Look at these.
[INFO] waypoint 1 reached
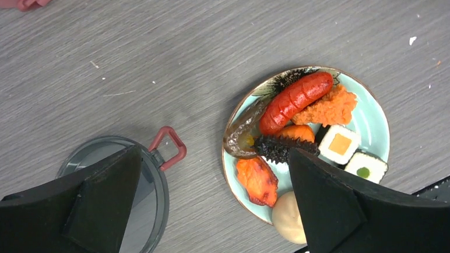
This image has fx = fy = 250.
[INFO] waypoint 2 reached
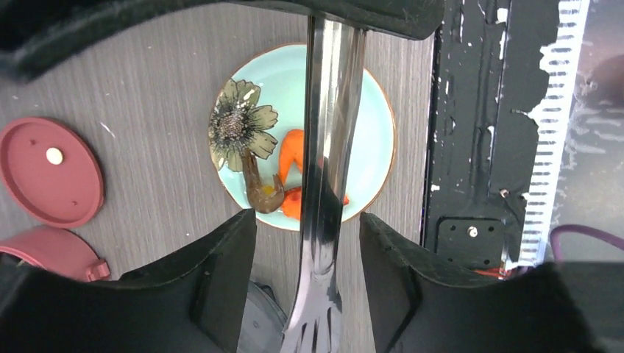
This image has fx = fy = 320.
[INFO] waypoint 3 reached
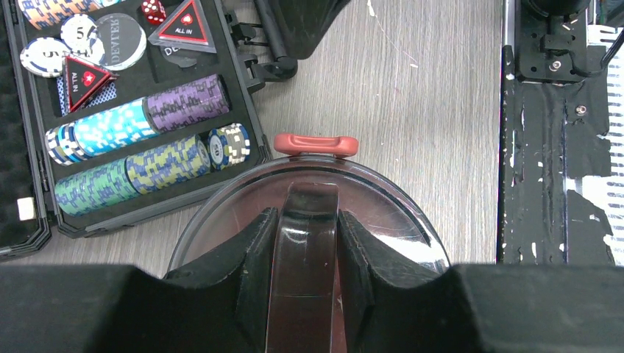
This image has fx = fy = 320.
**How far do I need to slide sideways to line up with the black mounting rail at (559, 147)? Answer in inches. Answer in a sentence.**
The side-to-side move that centers the gripper on the black mounting rail at (559, 147) is 10.4 in to the right.

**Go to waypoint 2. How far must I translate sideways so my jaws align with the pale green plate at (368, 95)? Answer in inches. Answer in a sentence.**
Lining my fingers up with the pale green plate at (368, 95) takes a sideways move of 2.3 in to the right.

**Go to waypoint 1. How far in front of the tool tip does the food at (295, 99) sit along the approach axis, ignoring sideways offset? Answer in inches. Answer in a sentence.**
The axial distance from the jaws to the food at (295, 99) is 4.1 in.

